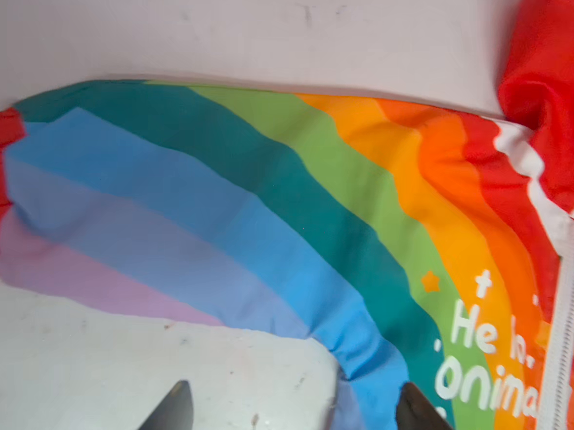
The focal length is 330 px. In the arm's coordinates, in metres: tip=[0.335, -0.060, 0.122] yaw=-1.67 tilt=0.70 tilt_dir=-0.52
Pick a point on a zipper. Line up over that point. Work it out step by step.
Zipper: at (557, 367)
Where the gripper would land: (230, 335)
Offset right in the image ≈ 0.262 m
Offset up in the image ≈ -0.038 m
Image right, in the arm's axes = (cos(yaw), sin(yaw)) = (cos(-1.67), sin(-1.67)) = (-0.099, -0.995)
Image up, in the arm's axes = (-sin(yaw), cos(yaw)) = (0.995, -0.099)
Move = offset right × image right + offset up × image up = 0.262 × (-0.099, -0.995) + (-0.038) × (0.995, -0.099) = (-0.064, -0.257) m
New position = tip + move = (0.335, -0.060) + (-0.064, -0.257) = (0.271, -0.317) m
Distance to move = √((-0.064)² + (-0.257)²) = 0.265 m
Lined up already (within 0.02 m)? 0.265 ≥ 0.02, so no
